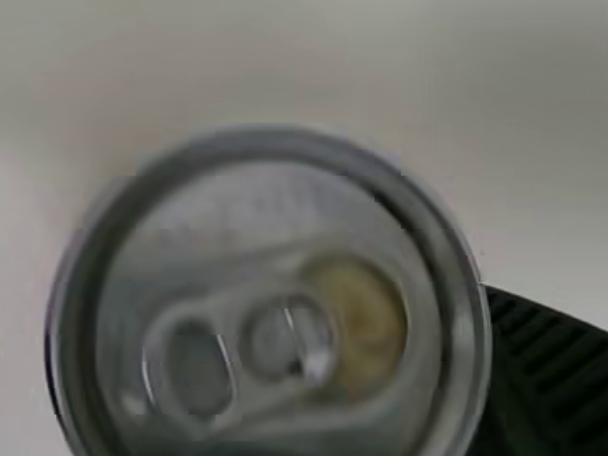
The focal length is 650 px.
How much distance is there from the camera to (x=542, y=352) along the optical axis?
96 millimetres

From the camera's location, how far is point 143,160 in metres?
0.224

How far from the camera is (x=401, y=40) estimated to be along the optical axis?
9.92 inches

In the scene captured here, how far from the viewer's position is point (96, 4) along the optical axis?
0.221 metres

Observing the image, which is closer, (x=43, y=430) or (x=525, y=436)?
(x=525, y=436)

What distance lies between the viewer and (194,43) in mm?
230

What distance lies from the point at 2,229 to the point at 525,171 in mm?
198

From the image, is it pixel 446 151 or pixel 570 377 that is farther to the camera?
pixel 446 151

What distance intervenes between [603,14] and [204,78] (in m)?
0.167

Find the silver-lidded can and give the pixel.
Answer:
(265,337)

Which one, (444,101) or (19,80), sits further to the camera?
(444,101)

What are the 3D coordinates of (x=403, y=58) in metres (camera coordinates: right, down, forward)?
(0.037, -0.064, 0.252)

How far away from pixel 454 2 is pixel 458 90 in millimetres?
34

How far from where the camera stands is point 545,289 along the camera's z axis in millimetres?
266

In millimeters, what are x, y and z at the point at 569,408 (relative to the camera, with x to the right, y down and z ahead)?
(34, 23, 85)

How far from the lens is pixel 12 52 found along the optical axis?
213 mm

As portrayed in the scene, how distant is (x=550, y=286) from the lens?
26.7 cm
